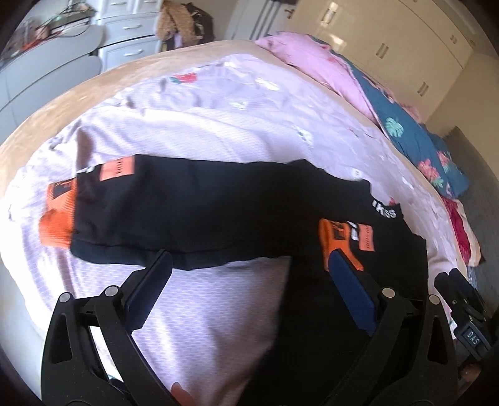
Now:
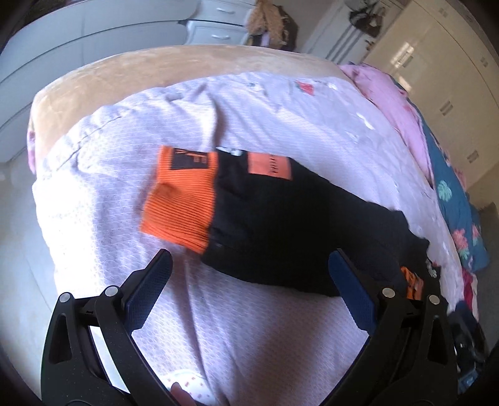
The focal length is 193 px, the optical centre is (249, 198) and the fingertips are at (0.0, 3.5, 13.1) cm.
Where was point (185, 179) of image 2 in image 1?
[60, 202]
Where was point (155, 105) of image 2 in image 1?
[43, 156]
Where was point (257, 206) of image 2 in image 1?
[104, 204]
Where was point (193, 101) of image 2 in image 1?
[68, 141]
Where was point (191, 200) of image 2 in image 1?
[62, 215]
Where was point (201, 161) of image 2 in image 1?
[69, 186]
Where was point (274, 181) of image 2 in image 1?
[119, 179]
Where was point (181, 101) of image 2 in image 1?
[60, 144]
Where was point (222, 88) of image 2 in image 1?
[94, 117]
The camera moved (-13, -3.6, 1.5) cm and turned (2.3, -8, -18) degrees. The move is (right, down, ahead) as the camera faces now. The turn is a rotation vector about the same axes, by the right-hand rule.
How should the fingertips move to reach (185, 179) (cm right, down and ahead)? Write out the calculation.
Same point in image 1: (60, 202)
Lens distortion: too large to triangulate
Depth by eye ≈ 14.6 cm
Right of the camera ≈ -5.1 cm
Down from the camera ≈ -1.5 cm
Offset = (right, down, depth) − fingertips = (-5.1, -1.5, 14.6) − (0.0, 3.5, 13.1) = (-5.1, -5.0, 1.5) cm
Between the fingers? no
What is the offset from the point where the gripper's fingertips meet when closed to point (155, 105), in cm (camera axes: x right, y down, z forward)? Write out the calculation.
Same point in image 1: (43, 156)
Lens distortion: too large to triangulate
Depth by eye ≈ 16.6 cm
Right of the camera ≈ -9.8 cm
Down from the camera ≈ -9.7 cm
Offset = (right, down, depth) − fingertips = (-9.8, -9.7, 16.6) − (0.0, 3.5, 13.1) = (-9.8, -13.2, 3.5) cm
Between the fingers? no
